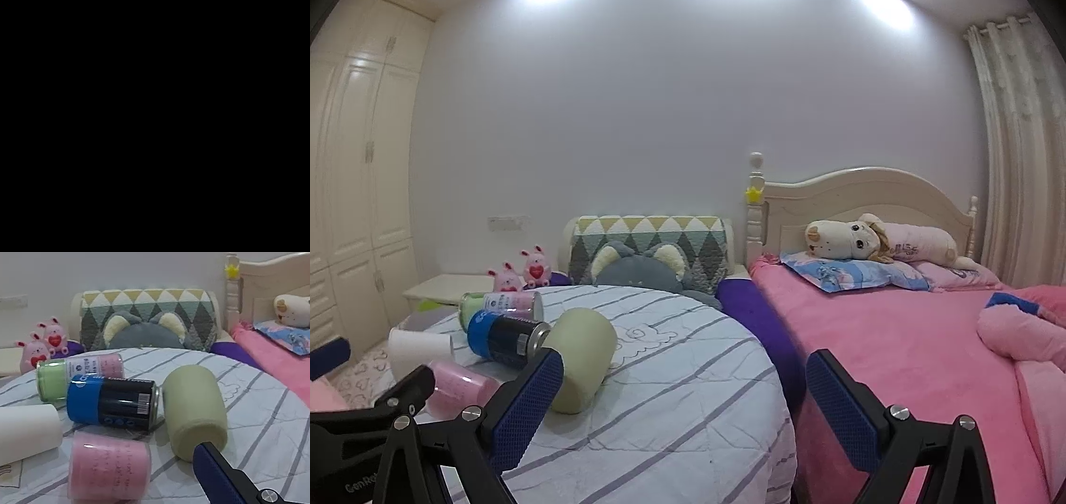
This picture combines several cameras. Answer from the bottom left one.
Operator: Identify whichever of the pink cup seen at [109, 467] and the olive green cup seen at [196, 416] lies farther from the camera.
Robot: The olive green cup.
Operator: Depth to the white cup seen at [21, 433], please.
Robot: 22.0 centimetres.
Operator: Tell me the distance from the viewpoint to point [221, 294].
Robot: 129.1 centimetres.
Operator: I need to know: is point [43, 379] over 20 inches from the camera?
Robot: No.
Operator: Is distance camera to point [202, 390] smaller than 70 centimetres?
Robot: Yes.
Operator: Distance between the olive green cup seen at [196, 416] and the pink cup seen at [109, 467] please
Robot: 10.3 centimetres.
